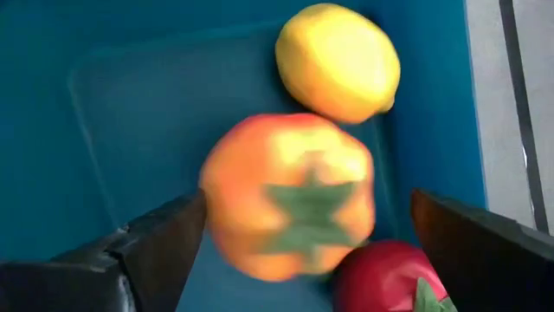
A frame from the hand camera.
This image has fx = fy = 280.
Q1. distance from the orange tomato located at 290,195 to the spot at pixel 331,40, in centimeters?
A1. Approximately 7.2 centimeters.

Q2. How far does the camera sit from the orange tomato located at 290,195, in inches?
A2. Looks like 4.5 inches.

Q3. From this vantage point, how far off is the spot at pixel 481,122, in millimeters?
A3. The spot at pixel 481,122 sits about 207 millimeters away.

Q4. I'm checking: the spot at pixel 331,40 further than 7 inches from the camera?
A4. no

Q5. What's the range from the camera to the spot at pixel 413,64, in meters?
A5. 0.144 meters from the camera.

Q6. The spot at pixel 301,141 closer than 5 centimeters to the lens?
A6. no

